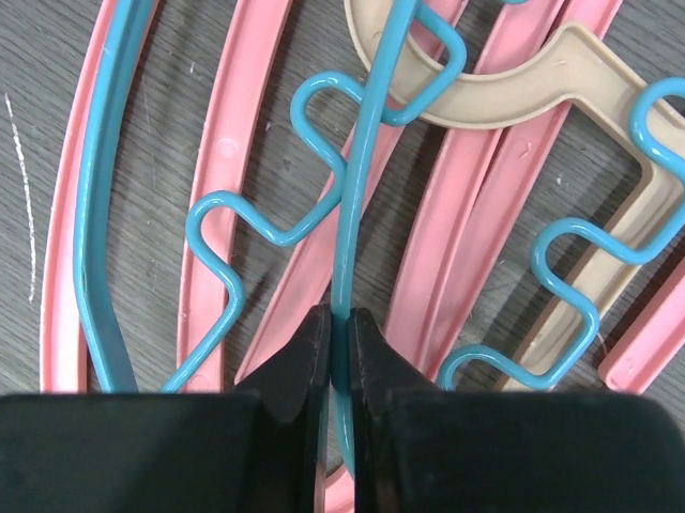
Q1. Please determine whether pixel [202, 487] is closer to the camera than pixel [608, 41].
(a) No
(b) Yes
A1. (b)

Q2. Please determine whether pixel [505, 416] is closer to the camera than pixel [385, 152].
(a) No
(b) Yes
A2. (b)

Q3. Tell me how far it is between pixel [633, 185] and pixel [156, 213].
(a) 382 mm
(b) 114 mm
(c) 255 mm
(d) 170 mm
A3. (d)

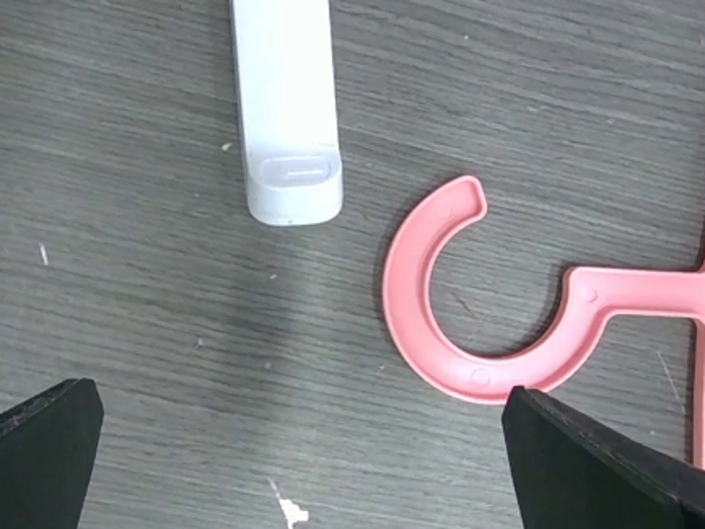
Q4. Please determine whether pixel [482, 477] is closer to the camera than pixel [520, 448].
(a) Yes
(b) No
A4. (b)

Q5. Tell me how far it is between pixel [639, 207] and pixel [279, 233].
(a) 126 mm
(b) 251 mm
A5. (a)

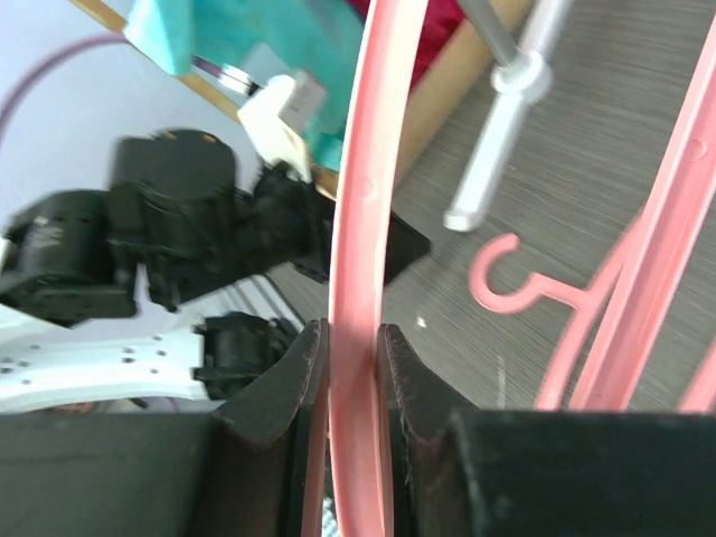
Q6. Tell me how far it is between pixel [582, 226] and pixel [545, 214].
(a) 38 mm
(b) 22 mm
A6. (a)

